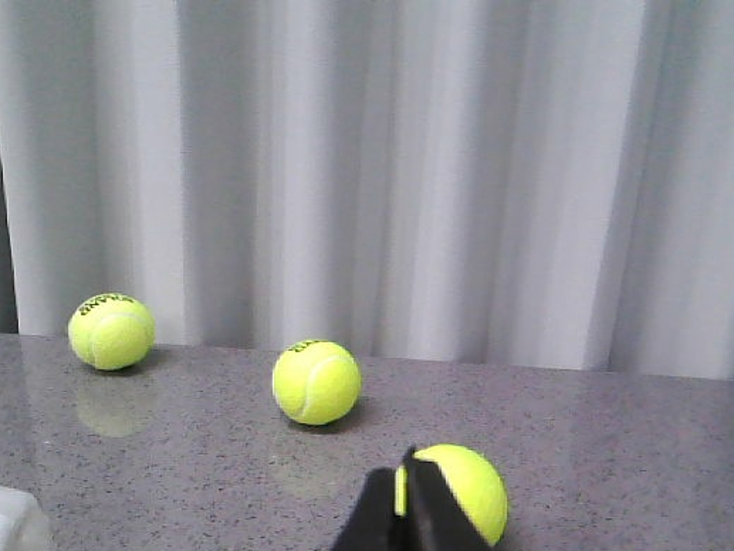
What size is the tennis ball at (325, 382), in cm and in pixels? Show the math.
Actual size ≈ 6.6 cm
Edges: (273, 382), (359, 382)
Size in pixels = 359 − 273 = 86 px
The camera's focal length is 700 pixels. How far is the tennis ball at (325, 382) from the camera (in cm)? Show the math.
Distance = focal length × actual size ÷ size in pixels = 700 × 6.6 ÷ 86 = 53.7 cm
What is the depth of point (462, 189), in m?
0.641
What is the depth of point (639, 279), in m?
0.696
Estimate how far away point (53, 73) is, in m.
0.622
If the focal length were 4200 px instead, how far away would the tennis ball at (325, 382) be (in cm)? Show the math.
Distance = focal length × actual size ÷ size in pixels = 4200 × 6.6 ÷ 86 = 322.3 cm
